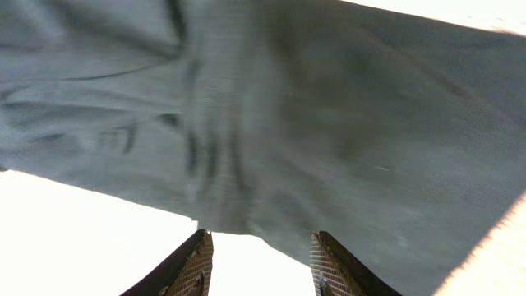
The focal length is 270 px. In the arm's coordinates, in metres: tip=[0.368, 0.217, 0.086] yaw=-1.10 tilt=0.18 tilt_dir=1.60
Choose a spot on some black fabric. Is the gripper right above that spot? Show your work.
Black fabric: pixel (282, 119)
Spot straight below the gripper: (283, 152)
Error right in the image ≈ -0.001 m
Error up in the image ≈ 0.023 m
Image right, in the arm's axes = (cos(yaw), sin(yaw)) = (cos(-1.10), sin(-1.10)) = (0.454, -0.891)
Image up, in the arm's axes = (-sin(yaw), cos(yaw)) = (0.891, 0.454)
Move = error right × image right + error up × image up = -0.001 × (0.454, -0.891) + 0.023 × (0.891, 0.454) = (0.020, 0.011) m
Goal = tip + move = (0.368, 0.217) + (0.020, 0.011) = (0.388, 0.228) m
Length of the move = √(0.020² + 0.011²) = 0.023 m
Lined up (within 0.02 m)? 0.023 ≥ 0.02, so no
